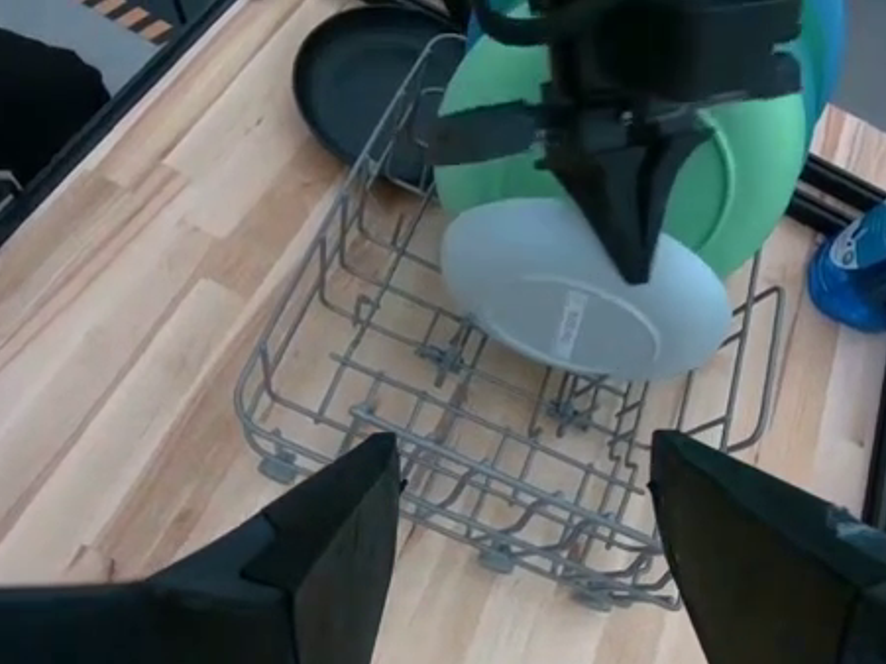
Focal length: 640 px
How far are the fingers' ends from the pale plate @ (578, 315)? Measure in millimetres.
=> I'd put it at 273 millimetres.
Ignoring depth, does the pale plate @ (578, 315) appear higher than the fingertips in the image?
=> Yes.
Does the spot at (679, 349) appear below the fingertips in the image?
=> No.
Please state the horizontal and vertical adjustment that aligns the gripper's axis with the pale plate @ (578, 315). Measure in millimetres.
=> It's 57 millimetres right and 56 millimetres down in the gripper's frame.
